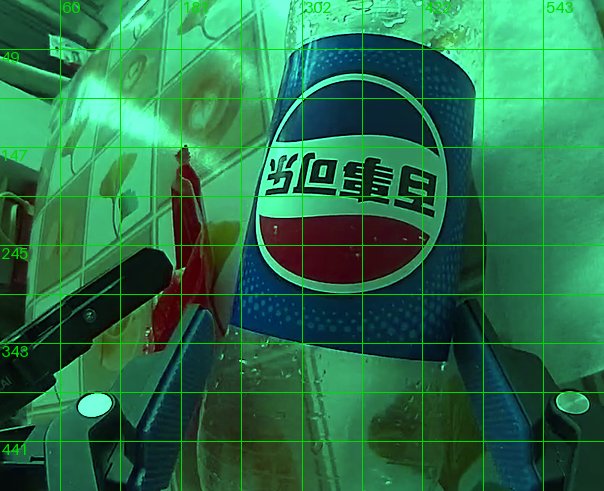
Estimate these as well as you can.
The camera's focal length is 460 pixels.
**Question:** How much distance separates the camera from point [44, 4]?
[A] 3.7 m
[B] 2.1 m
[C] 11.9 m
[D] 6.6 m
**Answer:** [B]

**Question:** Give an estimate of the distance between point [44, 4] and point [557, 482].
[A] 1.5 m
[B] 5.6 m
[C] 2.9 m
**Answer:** [C]

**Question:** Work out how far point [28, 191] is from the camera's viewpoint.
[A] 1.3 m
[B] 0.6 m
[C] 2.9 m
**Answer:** [A]

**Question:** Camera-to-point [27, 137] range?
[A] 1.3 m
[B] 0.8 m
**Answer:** [A]

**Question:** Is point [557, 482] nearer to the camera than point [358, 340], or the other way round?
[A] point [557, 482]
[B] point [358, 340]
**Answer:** [A]

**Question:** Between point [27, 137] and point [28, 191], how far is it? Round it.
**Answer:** 0.2 m

